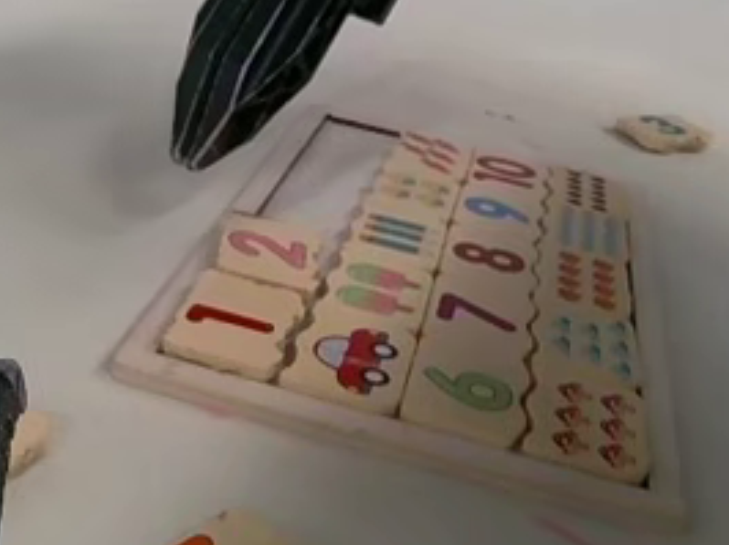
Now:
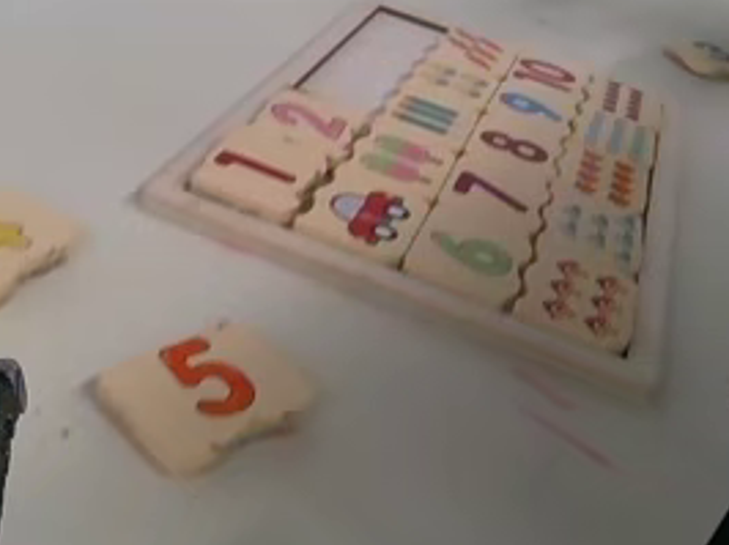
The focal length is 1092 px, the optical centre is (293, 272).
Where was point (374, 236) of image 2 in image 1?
[365, 384]
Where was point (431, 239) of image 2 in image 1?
[425, 378]
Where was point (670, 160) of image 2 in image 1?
[644, 251]
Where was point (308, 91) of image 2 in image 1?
[267, 218]
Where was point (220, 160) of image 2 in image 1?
[192, 315]
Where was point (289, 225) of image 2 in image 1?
[273, 382]
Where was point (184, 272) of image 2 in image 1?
[172, 452]
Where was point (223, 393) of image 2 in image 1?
out of view
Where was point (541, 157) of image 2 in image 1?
[518, 266]
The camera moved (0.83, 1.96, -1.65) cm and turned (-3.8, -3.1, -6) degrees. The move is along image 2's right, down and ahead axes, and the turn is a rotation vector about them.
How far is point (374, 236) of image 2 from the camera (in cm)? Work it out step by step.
In image 1: (365, 384)
Lens distortion: small
With the camera's turn undone = (365, 384) rotated by (3.8, 3.1, 6) degrees = (416, 322)
Disparity in y = 322 − 236 = 86 px
Pixels from centre = 322 − 272 = 50 px
Depth = (focal length × move down − pixels from centre × move ahead) / disparity = (1092 × 1.96 − 50 × (-1.65)) / 86 = (2140.32 − (-82.5)) / 86 = 2222.82 / 86 = 25.8 cm
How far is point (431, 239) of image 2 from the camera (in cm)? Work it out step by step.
In image 1: (425, 378)
Lens distortion: small
With the camera's turn undone = (425, 378) rotated by (3.8, 3.1, 6) degrees = (476, 322)
Disparity in y = 322 − 239 = 83 px
Pixels from centre = 322 − 272 = 50 px
Depth = (focal length × move down − pixels from centre × move ahead) / disparity = (1092 × 1.96 − 50 × (-1.65)) / 83 = (2140.32 − (-82.5)) / 83 = 2222.82 / 83 = 26.8 cm
